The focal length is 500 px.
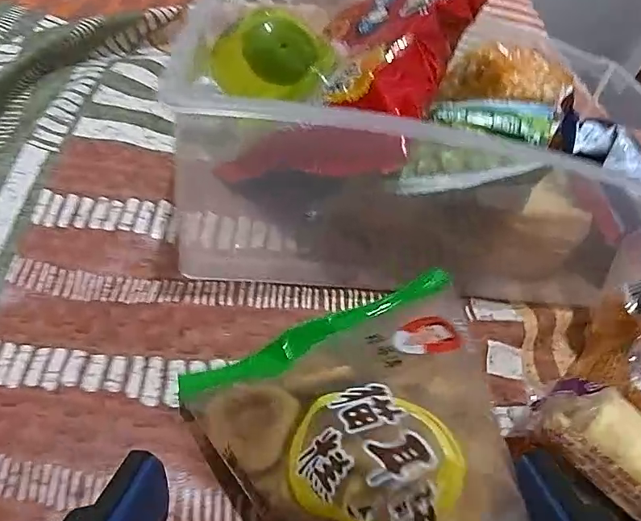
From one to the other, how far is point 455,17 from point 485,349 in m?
0.131

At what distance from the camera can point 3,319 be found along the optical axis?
0.141m

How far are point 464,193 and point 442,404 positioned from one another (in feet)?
0.235

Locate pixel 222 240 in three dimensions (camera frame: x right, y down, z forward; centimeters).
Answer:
(-3.1, -0.7, 15.4)

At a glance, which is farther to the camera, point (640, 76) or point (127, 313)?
point (640, 76)

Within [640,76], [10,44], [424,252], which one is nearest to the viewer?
[424,252]

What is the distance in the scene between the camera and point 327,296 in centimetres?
17.2

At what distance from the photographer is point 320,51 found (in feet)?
0.614

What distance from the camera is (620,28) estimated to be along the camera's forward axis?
1732 mm

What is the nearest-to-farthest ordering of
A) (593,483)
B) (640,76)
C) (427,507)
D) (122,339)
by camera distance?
(427,507), (593,483), (122,339), (640,76)

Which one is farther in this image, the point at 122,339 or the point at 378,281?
the point at 378,281

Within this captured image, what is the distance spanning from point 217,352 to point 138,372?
0.083 ft

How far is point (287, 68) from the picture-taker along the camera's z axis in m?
0.185

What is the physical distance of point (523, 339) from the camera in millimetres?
178

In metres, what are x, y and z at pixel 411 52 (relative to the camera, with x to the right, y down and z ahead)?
(0.031, -0.075, 0.164)

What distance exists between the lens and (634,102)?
24.9 cm

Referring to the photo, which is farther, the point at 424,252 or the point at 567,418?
the point at 424,252

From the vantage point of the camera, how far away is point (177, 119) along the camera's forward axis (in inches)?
4.63

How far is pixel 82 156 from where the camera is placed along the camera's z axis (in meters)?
0.192

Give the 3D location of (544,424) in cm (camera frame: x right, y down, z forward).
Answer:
(5.7, 4.1, 11.2)

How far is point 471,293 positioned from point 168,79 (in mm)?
135

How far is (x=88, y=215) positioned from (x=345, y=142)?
10.8cm

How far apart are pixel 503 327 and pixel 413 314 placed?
0.232 feet
